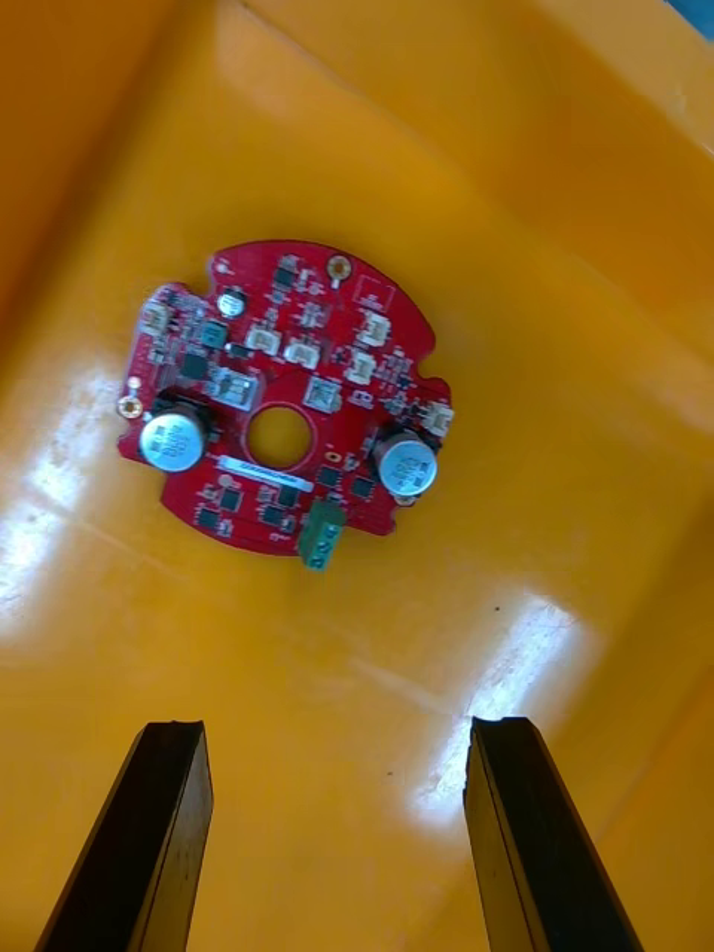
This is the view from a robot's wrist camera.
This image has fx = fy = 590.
Prompt: Compared with the green block at pixel (323, 527), is the circuit board at pixel (192, 388) the object that calls for a narrower grip from the robot hand?
Response: No.

Prompt: The left gripper takes the circuit board at pixel (192, 388) and the right gripper takes the green block at pixel (323, 527), both held across their width. Which gripper is opened further, left arm or right arm?
Response: Left arm.

